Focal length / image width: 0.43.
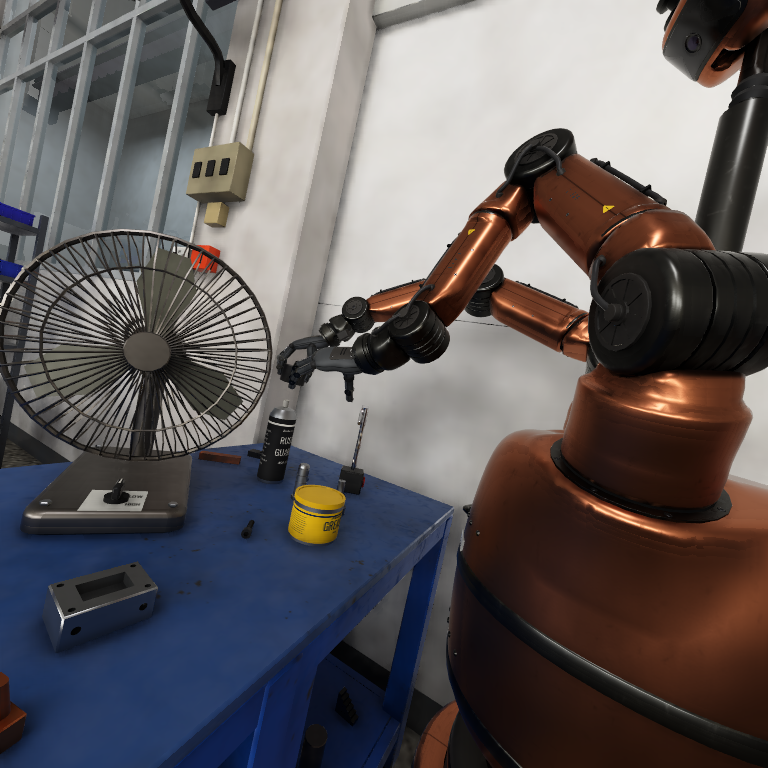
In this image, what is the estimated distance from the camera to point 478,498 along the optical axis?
0.47 metres

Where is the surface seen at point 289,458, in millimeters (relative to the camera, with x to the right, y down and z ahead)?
(-292, 230, 1086)

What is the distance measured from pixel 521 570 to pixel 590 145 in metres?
1.13

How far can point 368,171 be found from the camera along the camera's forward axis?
129.8 cm

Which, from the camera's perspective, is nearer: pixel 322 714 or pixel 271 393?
pixel 322 714

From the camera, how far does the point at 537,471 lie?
38.0 cm

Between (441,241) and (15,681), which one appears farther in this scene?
(441,241)

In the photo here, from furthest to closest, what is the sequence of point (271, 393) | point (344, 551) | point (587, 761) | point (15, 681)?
point (271, 393)
point (344, 551)
point (587, 761)
point (15, 681)

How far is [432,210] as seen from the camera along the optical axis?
1169 mm

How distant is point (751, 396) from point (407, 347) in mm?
844

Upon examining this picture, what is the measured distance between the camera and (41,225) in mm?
1969

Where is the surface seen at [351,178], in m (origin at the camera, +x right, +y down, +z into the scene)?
(-0.123, -0.778, 1.331)

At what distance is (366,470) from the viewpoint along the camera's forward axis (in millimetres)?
1207

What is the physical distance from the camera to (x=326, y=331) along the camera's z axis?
0.84 m

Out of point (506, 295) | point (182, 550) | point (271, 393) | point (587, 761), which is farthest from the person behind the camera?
point (271, 393)

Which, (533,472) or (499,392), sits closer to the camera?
(533,472)

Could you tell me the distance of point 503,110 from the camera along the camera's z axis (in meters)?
1.09

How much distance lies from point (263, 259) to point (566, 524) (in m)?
1.24

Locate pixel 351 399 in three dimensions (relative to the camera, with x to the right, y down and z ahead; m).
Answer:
(-0.058, 0.028, 0.632)

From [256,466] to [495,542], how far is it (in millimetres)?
720

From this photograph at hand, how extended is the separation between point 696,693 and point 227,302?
1.45 meters

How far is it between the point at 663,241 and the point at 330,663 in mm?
1306

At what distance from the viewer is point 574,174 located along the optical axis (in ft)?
1.44
